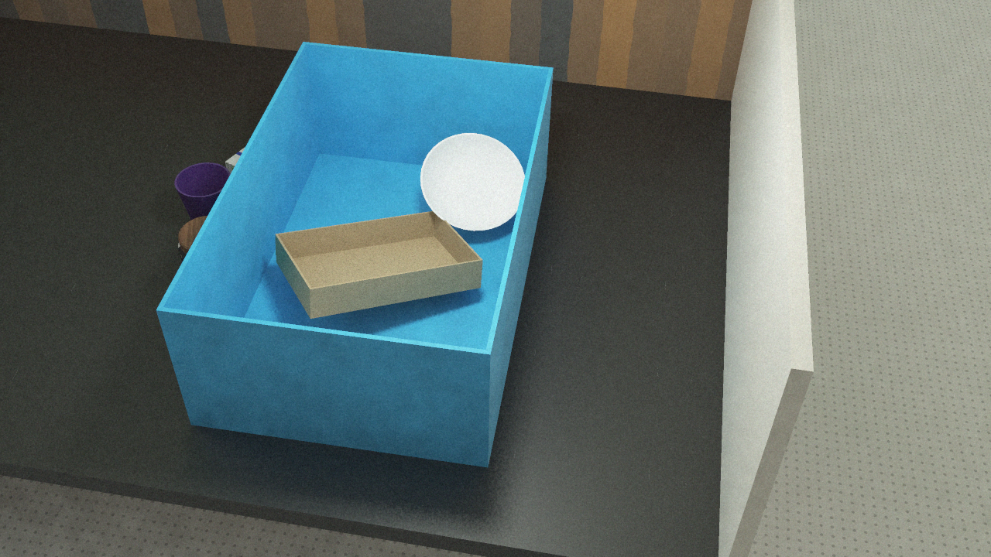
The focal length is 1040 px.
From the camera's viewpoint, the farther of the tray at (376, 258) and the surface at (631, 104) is the surface at (631, 104).
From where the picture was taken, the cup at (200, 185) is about 1.67 m away.
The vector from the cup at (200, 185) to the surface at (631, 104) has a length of 0.79 m.
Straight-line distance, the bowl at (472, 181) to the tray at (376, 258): 0.21 m.
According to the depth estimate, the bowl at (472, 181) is 1.67 m from the camera.
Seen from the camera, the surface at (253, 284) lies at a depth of 1.54 m.
